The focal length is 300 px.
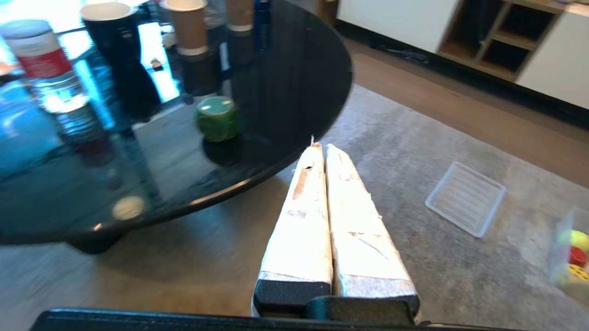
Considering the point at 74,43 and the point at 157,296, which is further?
the point at 157,296

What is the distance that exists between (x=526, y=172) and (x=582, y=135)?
477 millimetres

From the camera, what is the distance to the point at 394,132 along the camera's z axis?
121.4 centimetres

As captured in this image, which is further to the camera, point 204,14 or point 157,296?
point 157,296

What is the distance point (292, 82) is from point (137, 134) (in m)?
0.303

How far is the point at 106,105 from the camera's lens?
1.657 feet

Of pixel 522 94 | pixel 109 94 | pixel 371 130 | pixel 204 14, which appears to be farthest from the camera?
pixel 522 94

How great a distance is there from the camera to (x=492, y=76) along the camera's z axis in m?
1.534

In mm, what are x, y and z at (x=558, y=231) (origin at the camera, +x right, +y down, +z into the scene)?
(827, 188, 920)

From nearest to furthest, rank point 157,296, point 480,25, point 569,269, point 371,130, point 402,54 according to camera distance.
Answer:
point 157,296 → point 569,269 → point 371,130 → point 480,25 → point 402,54

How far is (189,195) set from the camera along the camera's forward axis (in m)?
0.386

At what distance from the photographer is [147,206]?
370mm

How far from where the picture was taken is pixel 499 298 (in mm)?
776

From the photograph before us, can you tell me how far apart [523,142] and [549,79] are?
29.7 cm

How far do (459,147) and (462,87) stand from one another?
516 millimetres

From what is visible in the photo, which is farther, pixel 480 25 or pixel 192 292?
pixel 480 25

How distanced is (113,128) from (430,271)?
2.686ft

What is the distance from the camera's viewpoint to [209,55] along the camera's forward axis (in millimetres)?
652

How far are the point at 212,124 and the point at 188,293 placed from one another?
1.611ft

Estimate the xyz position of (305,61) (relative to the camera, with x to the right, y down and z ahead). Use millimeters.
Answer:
(26, -247, 666)

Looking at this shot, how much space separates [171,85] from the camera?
1.844 feet

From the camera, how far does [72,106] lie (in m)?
0.484

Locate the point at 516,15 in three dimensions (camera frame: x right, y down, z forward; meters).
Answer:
(0.985, -0.688, 1.298)
